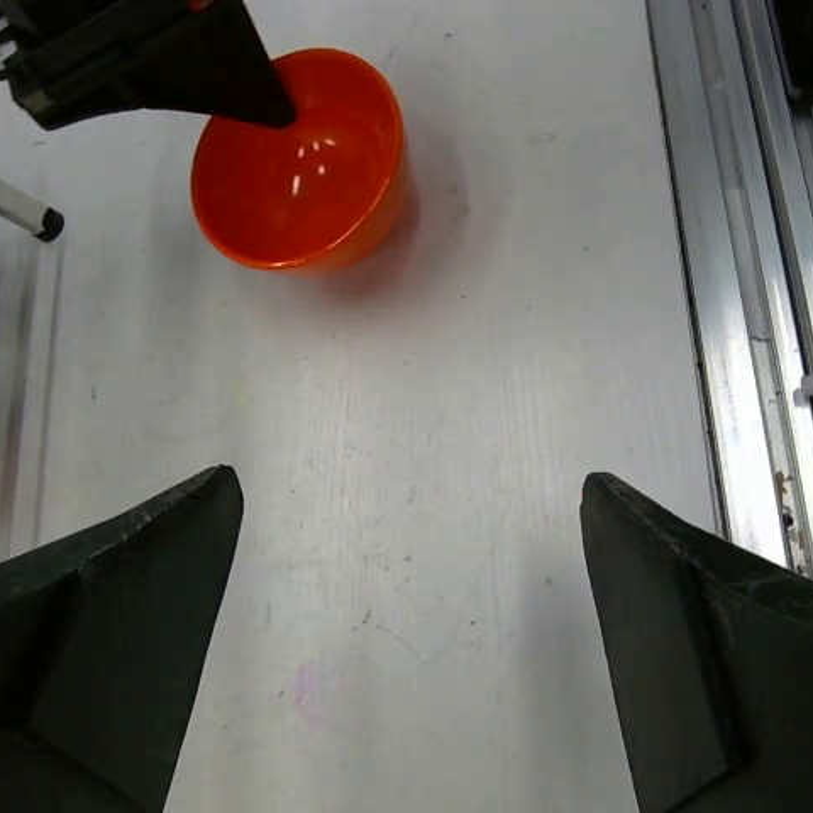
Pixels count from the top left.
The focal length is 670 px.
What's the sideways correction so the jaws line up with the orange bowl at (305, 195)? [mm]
63mm to the left, more or less.

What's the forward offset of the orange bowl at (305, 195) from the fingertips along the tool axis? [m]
0.229m forward.

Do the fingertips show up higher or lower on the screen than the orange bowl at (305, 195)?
The fingertips are lower in the frame.

